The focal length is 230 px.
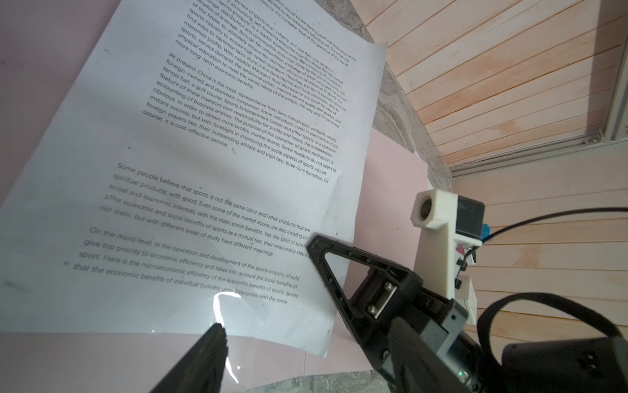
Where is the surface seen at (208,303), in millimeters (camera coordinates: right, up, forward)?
(-78, -73, 161)

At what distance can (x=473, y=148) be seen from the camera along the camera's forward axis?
788 millimetres

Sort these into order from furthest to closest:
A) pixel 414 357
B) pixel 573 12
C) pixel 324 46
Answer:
pixel 573 12, pixel 324 46, pixel 414 357

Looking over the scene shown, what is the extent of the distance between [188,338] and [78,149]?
0.419ft

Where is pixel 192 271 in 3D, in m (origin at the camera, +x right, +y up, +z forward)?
(-0.087, -0.050, 0.158)

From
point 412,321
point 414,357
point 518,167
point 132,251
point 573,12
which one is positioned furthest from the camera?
point 518,167

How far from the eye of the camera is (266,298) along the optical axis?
0.633 ft

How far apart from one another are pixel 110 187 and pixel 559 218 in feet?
3.264

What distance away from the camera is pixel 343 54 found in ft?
0.878

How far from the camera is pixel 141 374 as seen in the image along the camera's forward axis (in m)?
0.129

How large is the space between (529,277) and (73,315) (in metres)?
0.946

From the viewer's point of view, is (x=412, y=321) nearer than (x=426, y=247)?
Yes

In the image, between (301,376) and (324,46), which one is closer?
(301,376)

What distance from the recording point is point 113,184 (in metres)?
0.134

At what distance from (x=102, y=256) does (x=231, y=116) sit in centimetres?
12.6

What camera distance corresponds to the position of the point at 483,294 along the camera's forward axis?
2.346 feet

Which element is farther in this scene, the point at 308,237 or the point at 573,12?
the point at 573,12

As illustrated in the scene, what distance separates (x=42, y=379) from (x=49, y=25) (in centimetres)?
17.6

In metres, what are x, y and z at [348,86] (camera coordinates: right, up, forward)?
(0.039, 0.117, 0.263)

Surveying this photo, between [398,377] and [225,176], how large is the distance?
162mm

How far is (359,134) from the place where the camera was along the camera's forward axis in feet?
0.862

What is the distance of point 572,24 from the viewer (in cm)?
46.6

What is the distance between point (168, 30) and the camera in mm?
171
